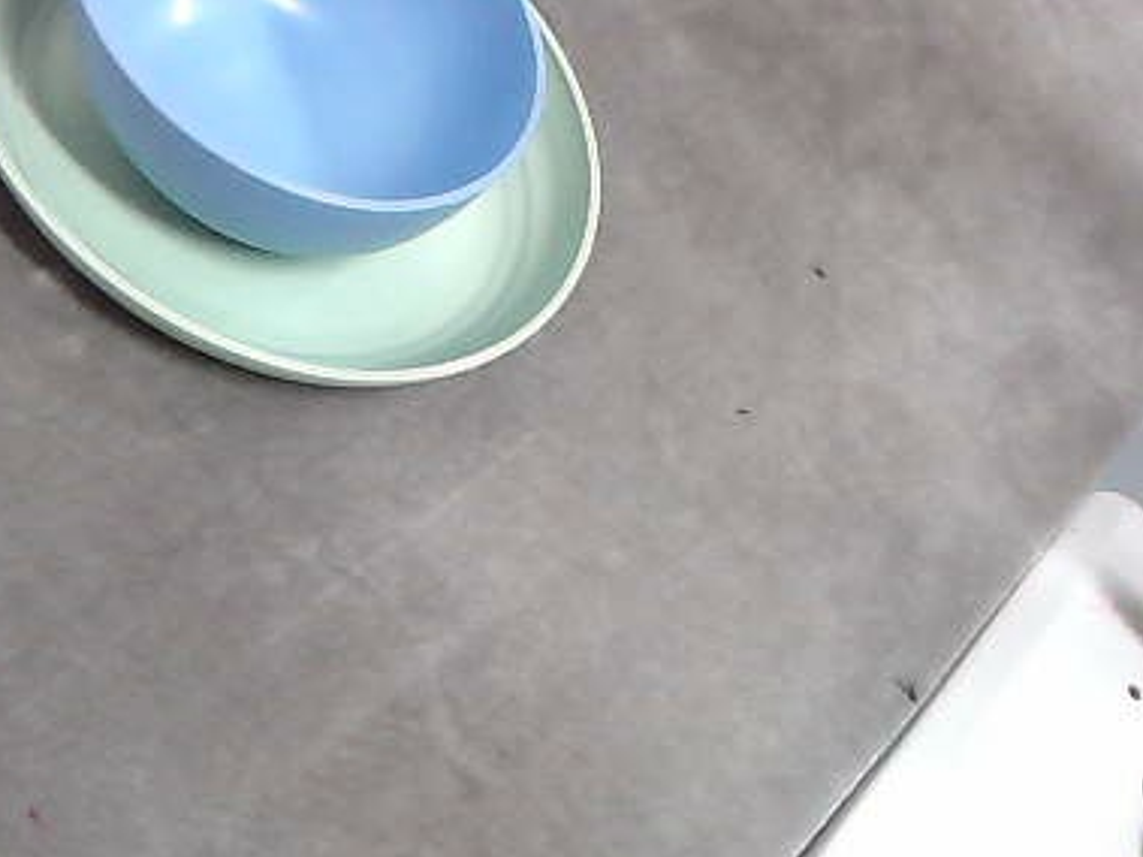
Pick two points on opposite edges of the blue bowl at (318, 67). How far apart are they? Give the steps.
Real size ~ 13.3 cm
Edge pixels: (88, 76), (544, 76)
Apparent size = 544 - 88 = 456 px
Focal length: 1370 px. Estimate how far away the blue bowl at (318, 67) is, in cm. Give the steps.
Distance = focal length * real size / apparent size = 1370 * 13.3 / 456 = 40.0 cm
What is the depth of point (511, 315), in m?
0.418
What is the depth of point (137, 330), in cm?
37.9
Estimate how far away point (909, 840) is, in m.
0.418
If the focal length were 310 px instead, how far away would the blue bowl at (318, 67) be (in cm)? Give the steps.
Distance = focal length * real size / apparent size = 310 * 13.3 / 456 = 9.0 cm
